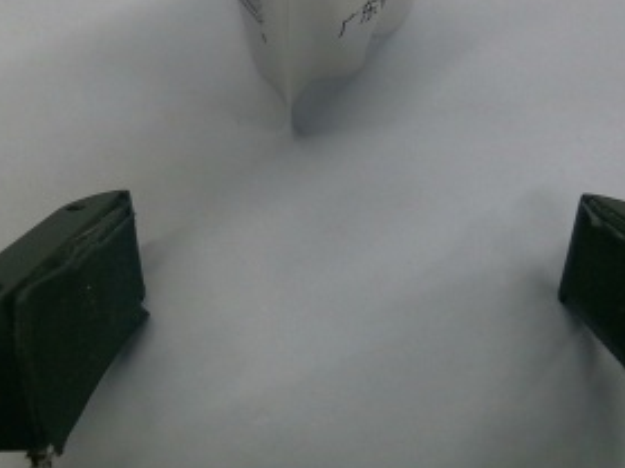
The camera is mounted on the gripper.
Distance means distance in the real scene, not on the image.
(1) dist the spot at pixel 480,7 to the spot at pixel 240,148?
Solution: Somewhere around 80 mm.
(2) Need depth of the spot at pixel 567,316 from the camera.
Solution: Its depth is about 100 mm.
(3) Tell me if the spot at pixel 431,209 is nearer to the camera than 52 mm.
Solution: no
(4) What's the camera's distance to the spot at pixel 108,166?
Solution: Looks like 114 mm.
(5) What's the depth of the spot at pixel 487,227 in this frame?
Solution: It's 108 mm away.
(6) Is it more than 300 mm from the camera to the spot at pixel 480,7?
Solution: no
